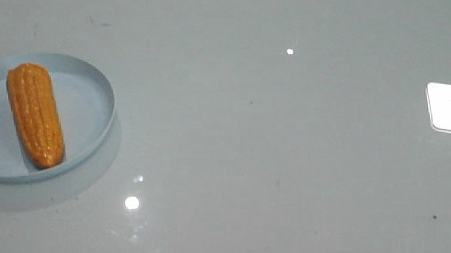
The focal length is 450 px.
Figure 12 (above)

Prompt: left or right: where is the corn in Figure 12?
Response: left

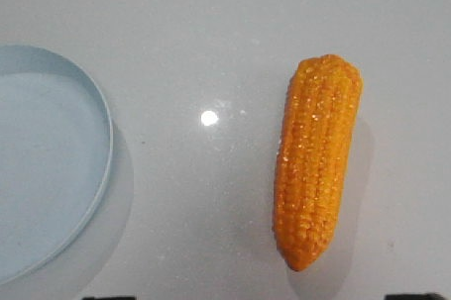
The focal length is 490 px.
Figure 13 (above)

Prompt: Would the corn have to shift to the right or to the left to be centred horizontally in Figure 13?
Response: left

